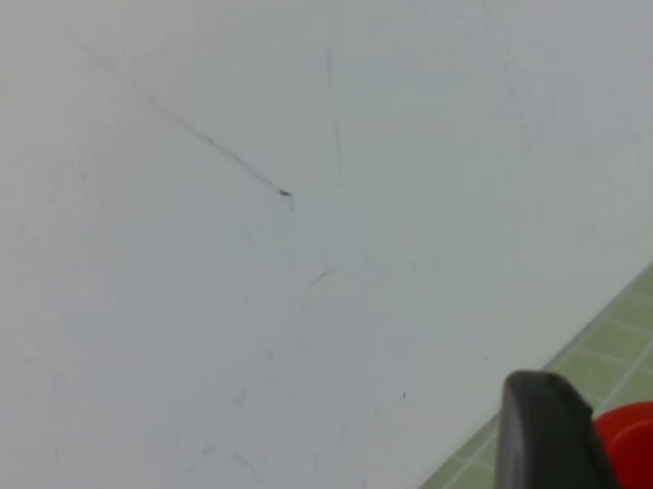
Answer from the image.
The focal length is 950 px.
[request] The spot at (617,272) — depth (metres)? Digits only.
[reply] 0.697
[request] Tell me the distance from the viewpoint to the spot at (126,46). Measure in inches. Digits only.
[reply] 12.9
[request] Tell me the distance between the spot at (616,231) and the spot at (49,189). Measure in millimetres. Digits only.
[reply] 479
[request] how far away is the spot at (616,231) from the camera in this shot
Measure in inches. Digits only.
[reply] 27.0
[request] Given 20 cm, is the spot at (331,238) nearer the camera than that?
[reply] No
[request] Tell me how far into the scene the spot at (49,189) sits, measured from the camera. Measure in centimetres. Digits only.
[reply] 31.2
